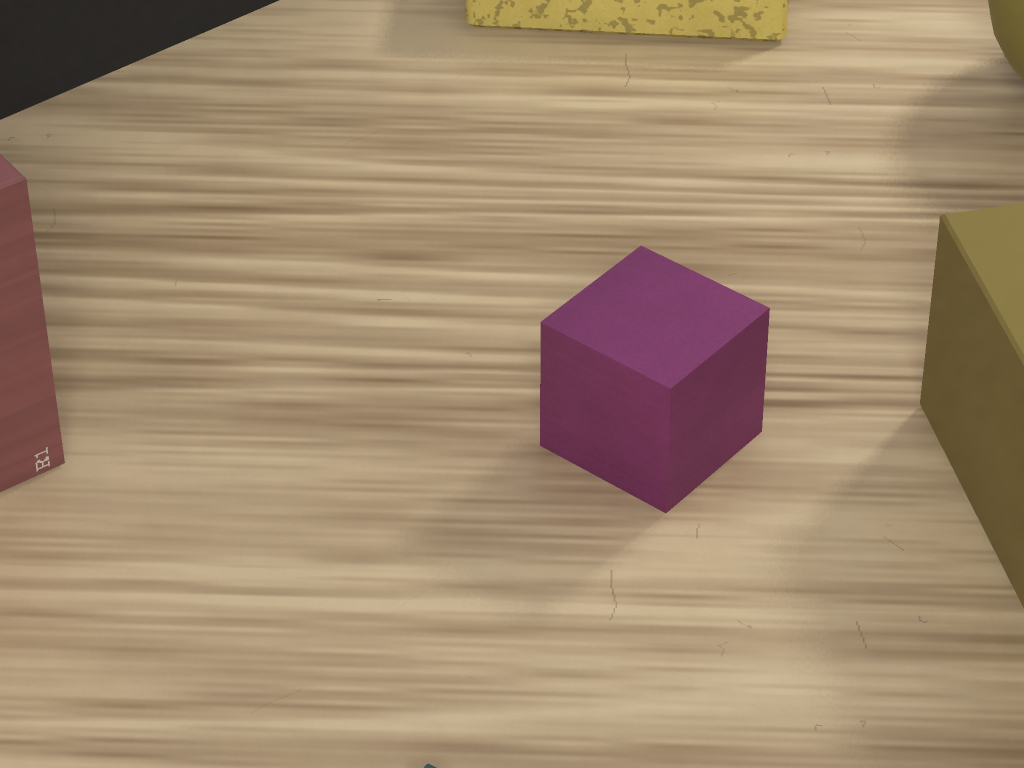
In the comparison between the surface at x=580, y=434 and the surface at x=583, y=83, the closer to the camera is the surface at x=580, y=434.
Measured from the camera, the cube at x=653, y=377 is 25 inches away.
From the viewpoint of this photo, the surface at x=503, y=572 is 25 inches away.
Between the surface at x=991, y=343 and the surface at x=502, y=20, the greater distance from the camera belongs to the surface at x=502, y=20.
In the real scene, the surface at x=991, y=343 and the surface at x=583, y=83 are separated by 8 inches, point to point.
